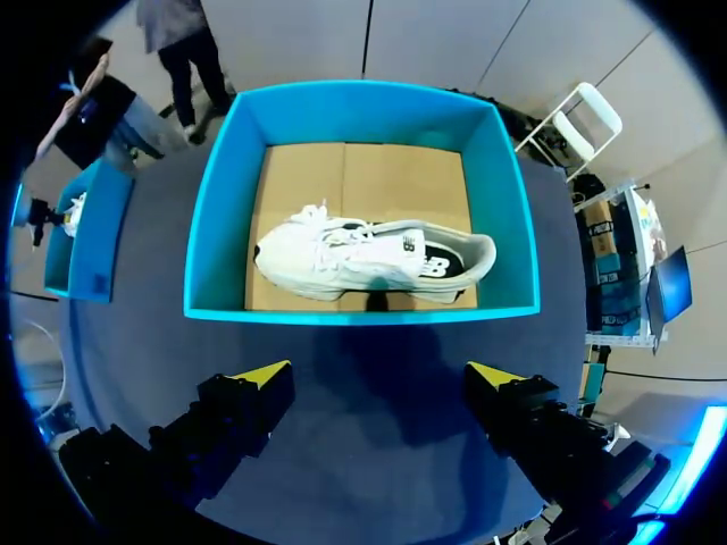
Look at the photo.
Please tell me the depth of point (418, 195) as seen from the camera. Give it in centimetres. Maybe 36 centimetres.
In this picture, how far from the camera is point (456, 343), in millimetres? It's roughly 345 millimetres from the lens.
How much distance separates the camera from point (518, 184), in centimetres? Maybe 24 centimetres.
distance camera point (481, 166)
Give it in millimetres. 321 millimetres or so.
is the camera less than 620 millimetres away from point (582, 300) yes
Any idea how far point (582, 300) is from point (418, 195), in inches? Straight line: 17 inches.
